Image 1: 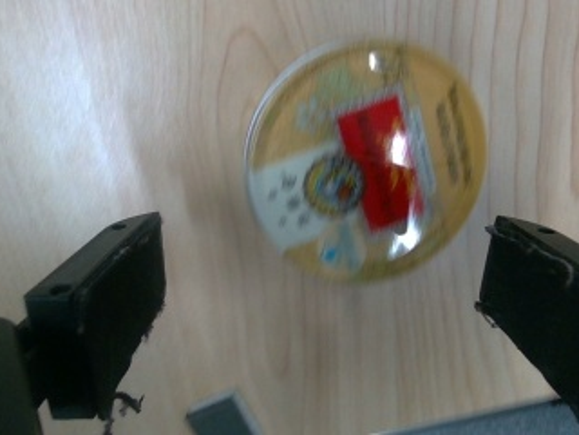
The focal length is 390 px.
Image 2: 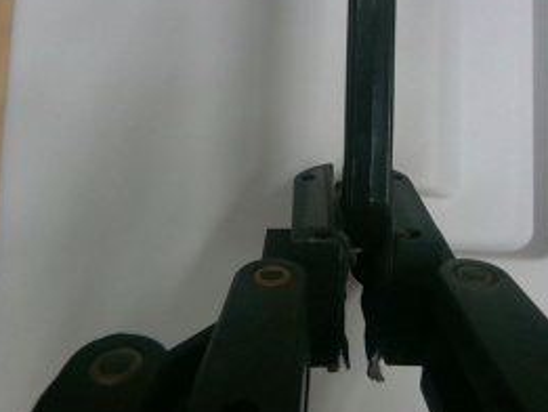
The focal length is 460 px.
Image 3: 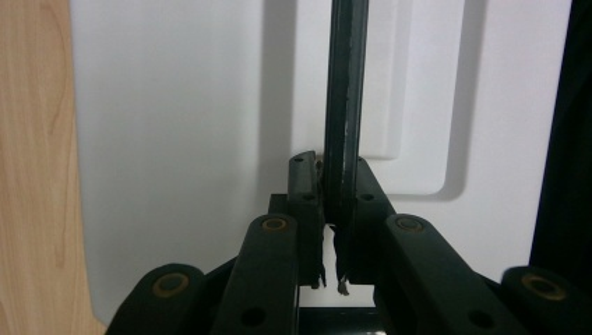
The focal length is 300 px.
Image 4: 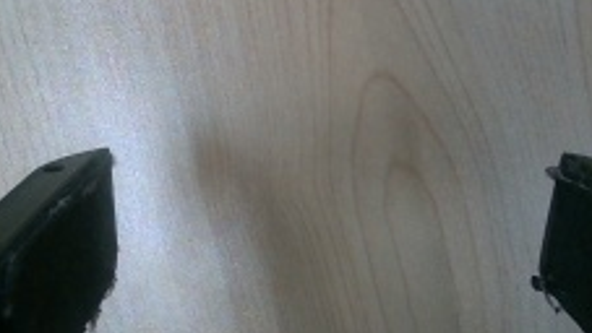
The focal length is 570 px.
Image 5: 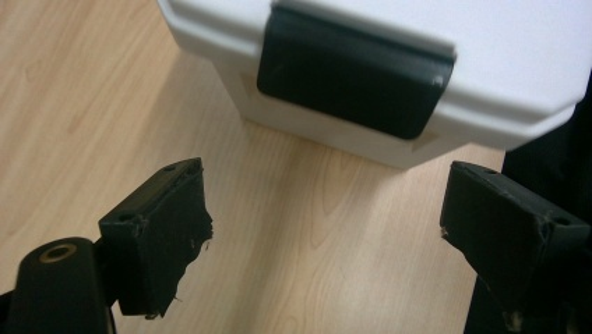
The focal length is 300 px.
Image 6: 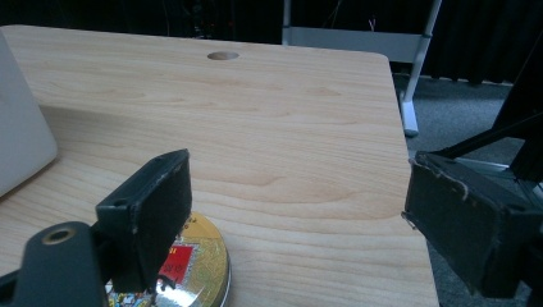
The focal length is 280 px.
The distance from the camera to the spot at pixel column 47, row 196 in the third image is 25.5 centimetres.
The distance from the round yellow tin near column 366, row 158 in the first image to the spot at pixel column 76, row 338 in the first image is 8.1 centimetres.
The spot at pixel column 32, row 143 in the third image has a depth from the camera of 24.7 centimetres.
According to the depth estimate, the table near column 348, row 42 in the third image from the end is 13.4 centimetres from the camera.
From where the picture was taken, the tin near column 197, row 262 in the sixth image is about 11.9 centimetres away.
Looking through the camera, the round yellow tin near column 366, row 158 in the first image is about 11.0 centimetres away.
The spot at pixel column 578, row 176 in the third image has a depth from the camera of 27.1 centimetres.
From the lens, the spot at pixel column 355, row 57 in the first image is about 10.1 centimetres away.
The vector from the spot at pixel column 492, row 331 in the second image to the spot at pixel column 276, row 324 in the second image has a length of 3.0 centimetres.
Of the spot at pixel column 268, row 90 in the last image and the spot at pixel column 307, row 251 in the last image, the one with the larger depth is the spot at pixel column 268, row 90 in the last image.
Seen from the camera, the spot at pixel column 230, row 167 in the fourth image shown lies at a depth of 13.6 centimetres.
